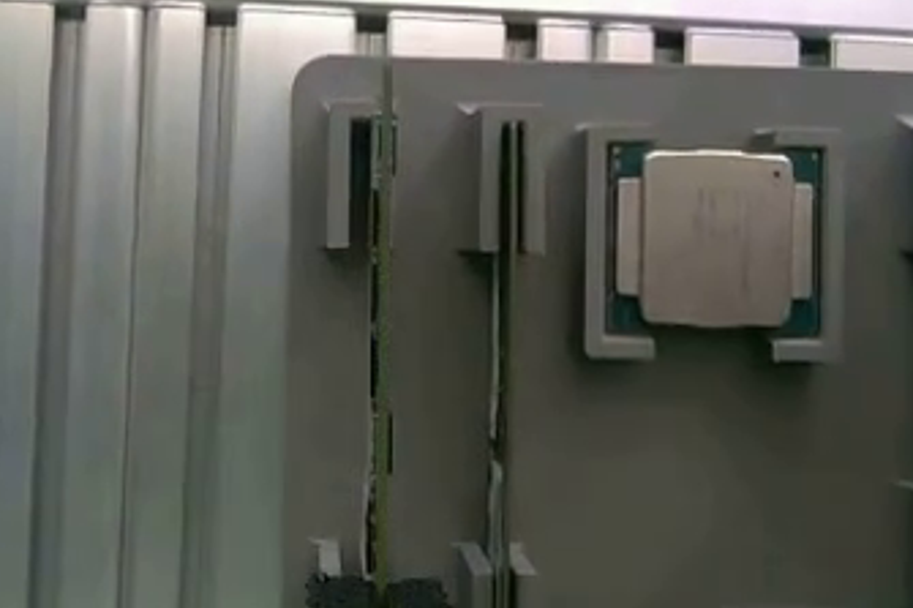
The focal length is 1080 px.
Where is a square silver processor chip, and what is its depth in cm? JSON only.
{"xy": [718, 205], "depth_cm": 26.4}
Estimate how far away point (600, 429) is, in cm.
27.5
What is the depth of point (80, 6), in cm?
28.5
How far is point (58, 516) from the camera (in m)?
0.277
